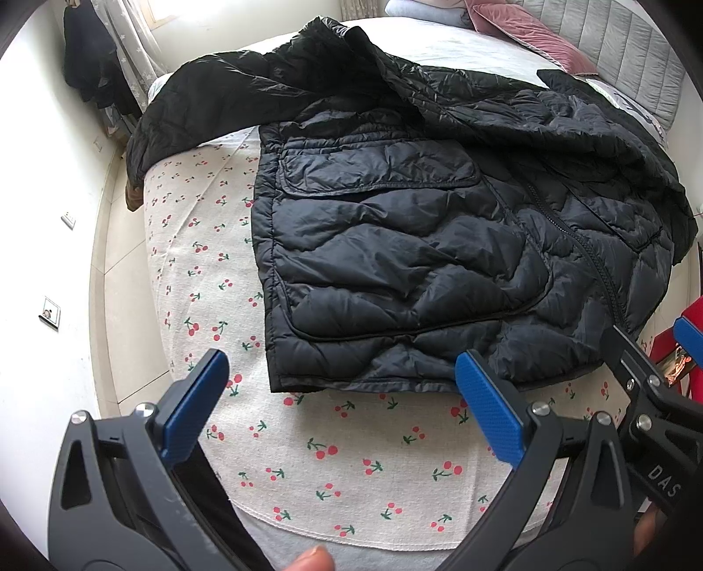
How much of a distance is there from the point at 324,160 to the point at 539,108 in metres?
0.334

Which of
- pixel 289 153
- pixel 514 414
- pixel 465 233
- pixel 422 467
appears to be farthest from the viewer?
pixel 289 153

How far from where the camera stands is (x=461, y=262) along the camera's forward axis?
7.06 inches

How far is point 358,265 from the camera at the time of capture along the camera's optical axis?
7.03 inches

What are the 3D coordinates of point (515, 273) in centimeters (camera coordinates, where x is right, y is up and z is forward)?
(13.2, 0.7, 17.7)

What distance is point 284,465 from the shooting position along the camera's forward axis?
137mm

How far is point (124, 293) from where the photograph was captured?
783 mm

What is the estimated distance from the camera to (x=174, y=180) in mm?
290

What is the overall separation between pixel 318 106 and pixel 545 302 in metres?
0.366

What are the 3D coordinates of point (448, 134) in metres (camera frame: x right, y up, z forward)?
(0.124, 0.174, 0.263)

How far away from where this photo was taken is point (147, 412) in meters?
0.061

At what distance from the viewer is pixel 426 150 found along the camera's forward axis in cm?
25.2

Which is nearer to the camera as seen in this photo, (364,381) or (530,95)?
(364,381)

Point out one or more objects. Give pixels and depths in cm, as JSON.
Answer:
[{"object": "black quilted puffer jacket", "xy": [396, 264], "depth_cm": 17.8}, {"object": "cherry-print cloth", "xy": [352, 457], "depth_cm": 13.8}]

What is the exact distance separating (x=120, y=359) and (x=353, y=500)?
940 millimetres

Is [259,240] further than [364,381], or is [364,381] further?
[259,240]

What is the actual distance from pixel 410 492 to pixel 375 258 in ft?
0.509

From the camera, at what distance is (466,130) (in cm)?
25.6
